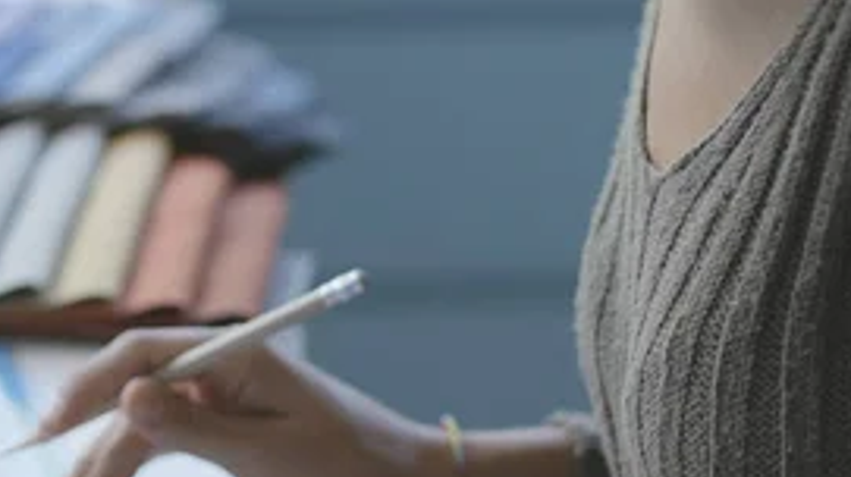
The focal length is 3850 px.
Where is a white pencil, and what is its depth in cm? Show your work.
Location: (240, 340)
Endpoints: (4, 453), (362, 277)
Size in the image = √((362 − 4)² + (453 − 277)²) = 399 px
Real size ≈ 15.9 cm
Distance from the camera = focal length × real size ÷ size in the image = 3850 × 15.9 ÷ 399 = 153.4 cm
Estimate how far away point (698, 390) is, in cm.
135.4
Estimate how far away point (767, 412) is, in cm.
133.3
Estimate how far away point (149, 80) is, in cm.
198.4
